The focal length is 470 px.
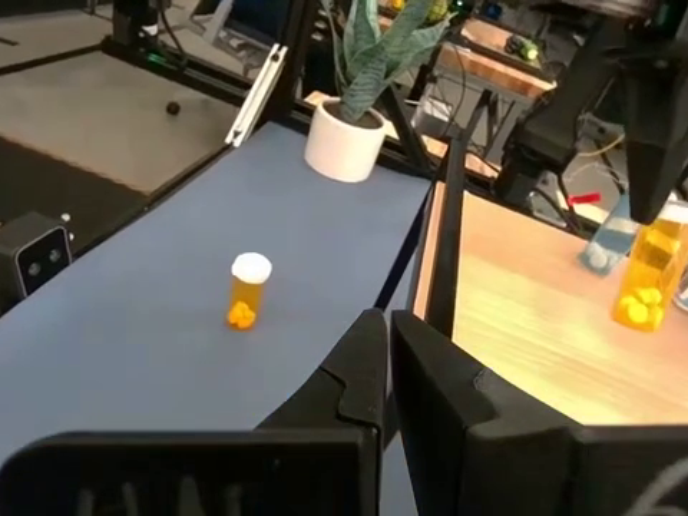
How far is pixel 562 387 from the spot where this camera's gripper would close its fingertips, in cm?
13.7

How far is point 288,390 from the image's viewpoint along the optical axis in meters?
0.337

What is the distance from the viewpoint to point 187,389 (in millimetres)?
315

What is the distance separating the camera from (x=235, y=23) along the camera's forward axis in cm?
210.8

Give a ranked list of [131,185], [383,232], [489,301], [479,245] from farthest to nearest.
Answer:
[131,185], [383,232], [479,245], [489,301]

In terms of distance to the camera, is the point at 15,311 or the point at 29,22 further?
the point at 29,22

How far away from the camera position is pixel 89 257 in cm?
37.4

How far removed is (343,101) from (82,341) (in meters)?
0.393

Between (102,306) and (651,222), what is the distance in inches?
13.70

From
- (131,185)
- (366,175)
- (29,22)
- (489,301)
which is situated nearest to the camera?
(489,301)

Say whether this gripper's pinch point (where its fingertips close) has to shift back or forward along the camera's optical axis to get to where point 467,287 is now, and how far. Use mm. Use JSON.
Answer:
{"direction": "forward", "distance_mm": 135}

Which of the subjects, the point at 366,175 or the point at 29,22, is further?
the point at 29,22

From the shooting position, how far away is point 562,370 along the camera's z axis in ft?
0.706

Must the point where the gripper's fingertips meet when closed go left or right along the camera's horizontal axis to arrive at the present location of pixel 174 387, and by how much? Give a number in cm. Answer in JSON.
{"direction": "left", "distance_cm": 12.6}

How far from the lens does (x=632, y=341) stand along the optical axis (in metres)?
0.248

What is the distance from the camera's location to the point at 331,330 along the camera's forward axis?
1.295 feet

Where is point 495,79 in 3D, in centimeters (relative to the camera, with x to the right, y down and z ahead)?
(51.2, -60.3, 155.9)

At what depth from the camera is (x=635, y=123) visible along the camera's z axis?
0.191 metres

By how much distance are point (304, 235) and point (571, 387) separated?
0.323 m

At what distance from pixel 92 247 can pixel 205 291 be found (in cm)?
10.3

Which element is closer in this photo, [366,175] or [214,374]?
[214,374]

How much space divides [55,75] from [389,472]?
2.762 m

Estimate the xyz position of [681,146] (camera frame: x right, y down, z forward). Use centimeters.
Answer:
(13.6, -4.5, 18.3)

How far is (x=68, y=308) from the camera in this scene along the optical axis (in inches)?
13.12

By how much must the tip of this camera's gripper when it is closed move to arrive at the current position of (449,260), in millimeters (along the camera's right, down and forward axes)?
(33, -17, 87)

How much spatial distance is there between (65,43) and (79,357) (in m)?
3.065

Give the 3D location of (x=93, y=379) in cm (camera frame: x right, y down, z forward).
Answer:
(-16.2, 7.8, 30.2)
